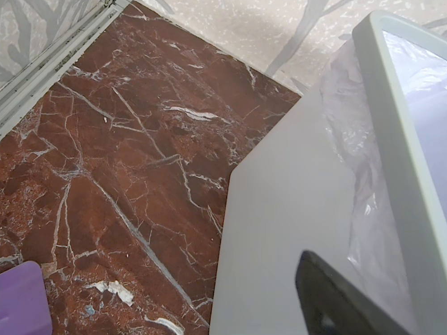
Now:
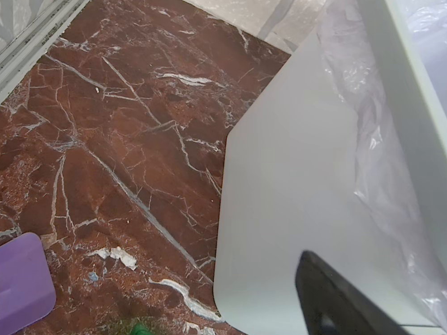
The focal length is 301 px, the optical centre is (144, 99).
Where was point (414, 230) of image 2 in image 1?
[402, 305]
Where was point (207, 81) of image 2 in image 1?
[213, 116]
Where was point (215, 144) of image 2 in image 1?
[218, 181]
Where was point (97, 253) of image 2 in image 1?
[95, 286]
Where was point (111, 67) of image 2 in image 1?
[120, 97]
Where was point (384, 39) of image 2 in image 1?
[382, 106]
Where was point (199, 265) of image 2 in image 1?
[196, 306]
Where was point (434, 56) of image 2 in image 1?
[436, 116]
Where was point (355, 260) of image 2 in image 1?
hidden
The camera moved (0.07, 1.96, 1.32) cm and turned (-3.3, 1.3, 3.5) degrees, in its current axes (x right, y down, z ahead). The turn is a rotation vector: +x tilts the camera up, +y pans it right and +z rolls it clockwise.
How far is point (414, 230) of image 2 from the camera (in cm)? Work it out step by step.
In image 1: (402, 305)
Lens distortion: small, but non-square pixels can throw off triangulation
Depth ≈ 13.8 cm
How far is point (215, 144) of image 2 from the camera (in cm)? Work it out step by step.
In image 1: (218, 181)
Lens distortion: small, but non-square pixels can throw off triangulation
Depth ≈ 45.2 cm
